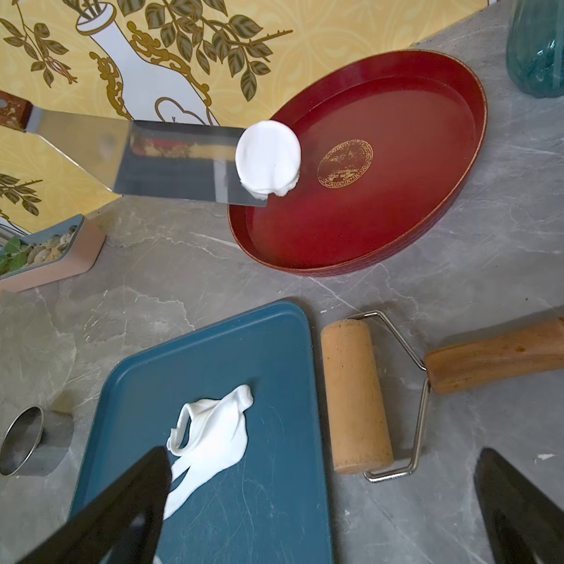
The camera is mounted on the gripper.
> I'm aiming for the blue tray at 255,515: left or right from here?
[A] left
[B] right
[A] left
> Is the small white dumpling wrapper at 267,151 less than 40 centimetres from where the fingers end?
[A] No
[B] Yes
[B] Yes
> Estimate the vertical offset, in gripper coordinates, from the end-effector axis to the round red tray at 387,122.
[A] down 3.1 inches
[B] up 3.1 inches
[B] up 3.1 inches
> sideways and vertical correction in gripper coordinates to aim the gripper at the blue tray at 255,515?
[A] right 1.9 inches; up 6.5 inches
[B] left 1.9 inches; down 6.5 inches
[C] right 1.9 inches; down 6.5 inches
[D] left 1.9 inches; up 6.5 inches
[B] left 1.9 inches; down 6.5 inches
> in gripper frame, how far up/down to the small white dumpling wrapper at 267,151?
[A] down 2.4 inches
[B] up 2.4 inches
[B] up 2.4 inches
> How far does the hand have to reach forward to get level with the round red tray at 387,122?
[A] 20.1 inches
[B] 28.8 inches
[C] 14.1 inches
[C] 14.1 inches
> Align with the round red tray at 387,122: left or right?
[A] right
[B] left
[A] right
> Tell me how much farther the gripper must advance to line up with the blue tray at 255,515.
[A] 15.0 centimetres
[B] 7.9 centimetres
[B] 7.9 centimetres
